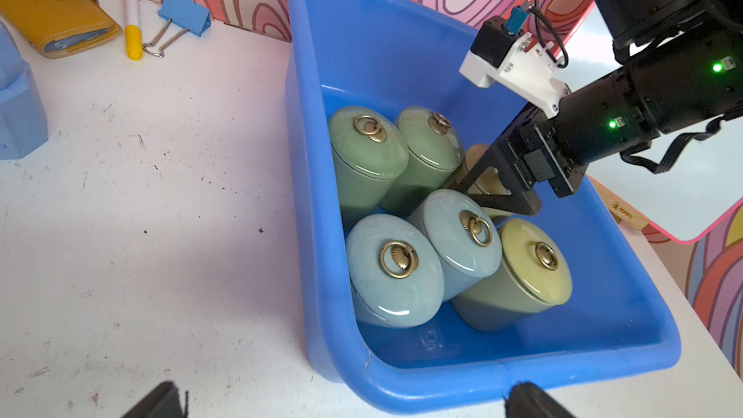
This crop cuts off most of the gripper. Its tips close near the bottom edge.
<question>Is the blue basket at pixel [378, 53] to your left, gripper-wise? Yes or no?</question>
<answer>No.</answer>
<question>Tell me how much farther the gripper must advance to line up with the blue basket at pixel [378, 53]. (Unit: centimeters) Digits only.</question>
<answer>40.9</answer>
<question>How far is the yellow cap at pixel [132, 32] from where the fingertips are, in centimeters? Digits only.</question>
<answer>40.9</answer>
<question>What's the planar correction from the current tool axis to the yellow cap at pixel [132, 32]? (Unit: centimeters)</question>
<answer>left: 22.1 and up: 7.9</answer>
